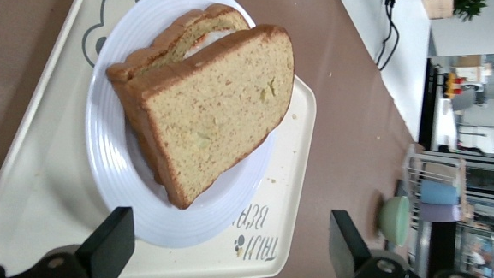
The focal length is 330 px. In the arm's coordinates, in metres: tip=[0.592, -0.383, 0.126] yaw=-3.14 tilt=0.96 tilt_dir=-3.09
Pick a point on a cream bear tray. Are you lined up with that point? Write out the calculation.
Cream bear tray: pixel (44, 207)
Going straight down, the gripper lands at: (116, 192)
Offset right in the image ≈ -0.033 m
Offset up in the image ≈ -0.006 m
Image right, in the arm's axes = (cos(yaw), sin(yaw)) = (cos(-3.14), sin(-3.14)) = (-1.000, -0.002)
Image up, in the arm's axes = (-sin(yaw), cos(yaw)) = (0.002, -1.000)
Move = offset right × image right + offset up × image up = -0.033 × (-1.000, -0.002) + (-0.006) × (0.002, -1.000) = (0.033, 0.006) m
Goal = tip + move = (0.592, -0.383) + (0.033, 0.006) = (0.625, -0.377) m
Distance to move = √(0.033² + 0.006²) = 0.034 m
Lined up (within 0.02 m)? 0.034 ≥ 0.02, so no
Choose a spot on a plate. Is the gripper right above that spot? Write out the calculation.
Plate: pixel (124, 179)
Going straight down, the gripper lands at: (116, 192)
Offset right in the image ≈ 0.006 m
Offset up in the image ≈ 0.008 m
Image right, in the arm's axes = (cos(yaw), sin(yaw)) = (cos(-3.14), sin(-3.14)) = (-1.000, -0.002)
Image up, in the arm's axes = (-sin(yaw), cos(yaw)) = (0.002, -1.000)
Move = offset right × image right + offset up × image up = 0.006 × (-1.000, -0.002) + 0.008 × (0.002, -1.000) = (-0.006, -0.008) m
Goal = tip + move = (0.592, -0.383) + (-0.006, -0.008) = (0.586, -0.391) m
Distance to move = √((-0.006)² + (-0.008)²) = 0.010 m
Lined up (within 0.02 m)? 0.010 < 0.02, so yes
